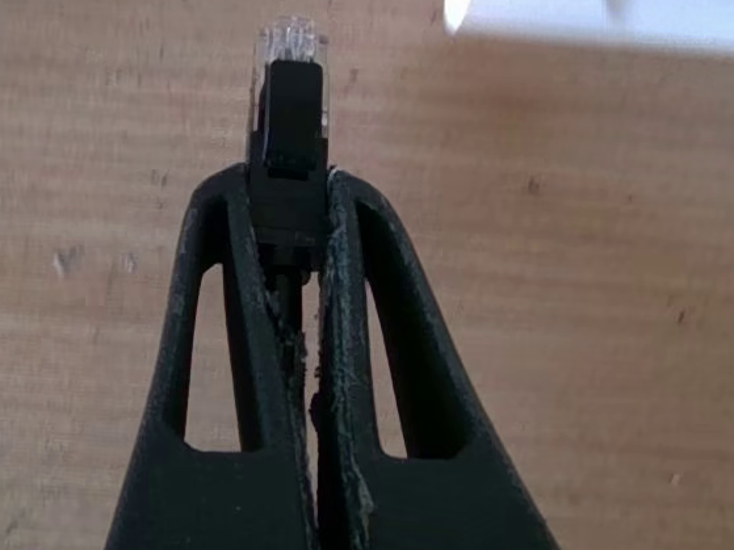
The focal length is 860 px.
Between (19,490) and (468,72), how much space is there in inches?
4.33

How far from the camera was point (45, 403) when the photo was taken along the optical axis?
0.439ft

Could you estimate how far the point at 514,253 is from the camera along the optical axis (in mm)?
159

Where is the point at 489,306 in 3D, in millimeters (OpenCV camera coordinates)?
(20, 5, 156)

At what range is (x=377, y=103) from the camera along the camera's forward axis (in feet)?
0.53

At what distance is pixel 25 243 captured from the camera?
13.9 centimetres

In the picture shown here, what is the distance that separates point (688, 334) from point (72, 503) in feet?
0.36

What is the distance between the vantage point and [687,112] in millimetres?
174

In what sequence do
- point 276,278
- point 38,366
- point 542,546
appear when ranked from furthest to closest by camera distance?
point 38,366 > point 276,278 > point 542,546

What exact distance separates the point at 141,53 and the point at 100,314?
0.05 meters

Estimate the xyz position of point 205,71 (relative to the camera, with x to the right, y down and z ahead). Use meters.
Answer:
(-0.030, -0.038, 0.154)

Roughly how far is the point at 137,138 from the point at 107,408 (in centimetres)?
4.8

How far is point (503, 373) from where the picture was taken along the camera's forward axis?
0.505 ft

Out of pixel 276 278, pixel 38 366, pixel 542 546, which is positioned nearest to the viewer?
pixel 542 546

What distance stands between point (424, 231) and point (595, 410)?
4.2 centimetres

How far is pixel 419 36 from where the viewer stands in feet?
0.55

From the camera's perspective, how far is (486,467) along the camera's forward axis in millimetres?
85

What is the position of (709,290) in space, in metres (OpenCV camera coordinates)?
(0.060, 0.002, 0.166)

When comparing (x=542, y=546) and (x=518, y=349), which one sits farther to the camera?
(x=518, y=349)

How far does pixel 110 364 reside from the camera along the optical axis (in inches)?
5.43

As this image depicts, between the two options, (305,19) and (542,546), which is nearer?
(542,546)

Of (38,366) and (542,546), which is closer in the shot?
(542,546)
